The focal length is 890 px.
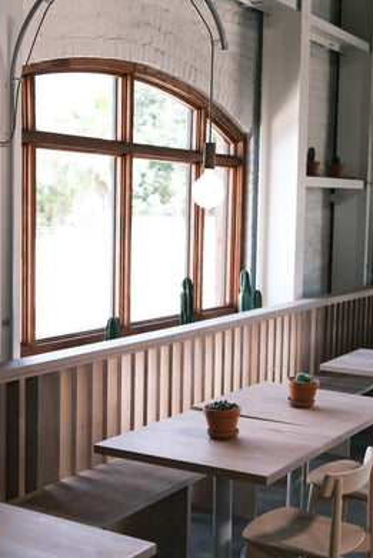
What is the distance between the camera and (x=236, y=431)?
3787 mm

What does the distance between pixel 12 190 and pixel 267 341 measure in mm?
2653

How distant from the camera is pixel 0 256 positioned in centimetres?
418

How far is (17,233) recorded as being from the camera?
4227 millimetres

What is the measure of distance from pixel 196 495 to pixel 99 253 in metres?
1.65

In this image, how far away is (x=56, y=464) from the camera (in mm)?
4258

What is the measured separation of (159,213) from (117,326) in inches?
46.4

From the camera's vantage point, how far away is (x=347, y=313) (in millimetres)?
7611

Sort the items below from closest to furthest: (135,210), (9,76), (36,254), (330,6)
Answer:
(9,76), (36,254), (135,210), (330,6)

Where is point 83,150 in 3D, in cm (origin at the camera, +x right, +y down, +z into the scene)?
(-63, -79, 543)

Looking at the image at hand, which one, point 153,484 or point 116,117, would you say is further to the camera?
point 116,117

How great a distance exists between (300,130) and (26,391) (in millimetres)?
3795

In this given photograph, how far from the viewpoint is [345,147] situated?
8492 millimetres

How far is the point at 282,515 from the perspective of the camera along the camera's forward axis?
3786 millimetres

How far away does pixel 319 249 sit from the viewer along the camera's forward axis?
327 inches

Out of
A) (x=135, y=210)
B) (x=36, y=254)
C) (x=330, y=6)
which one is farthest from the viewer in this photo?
(x=330, y=6)

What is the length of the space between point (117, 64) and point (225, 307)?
2.32m

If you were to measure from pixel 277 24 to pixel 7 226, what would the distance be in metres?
3.68

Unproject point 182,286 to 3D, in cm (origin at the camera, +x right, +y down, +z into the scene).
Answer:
(-3, 5, 641)

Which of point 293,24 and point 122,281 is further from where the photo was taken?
point 293,24

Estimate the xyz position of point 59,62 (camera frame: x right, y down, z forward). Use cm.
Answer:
(-73, -125, 511)

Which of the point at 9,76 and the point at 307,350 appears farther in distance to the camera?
the point at 307,350

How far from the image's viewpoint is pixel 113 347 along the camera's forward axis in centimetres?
458
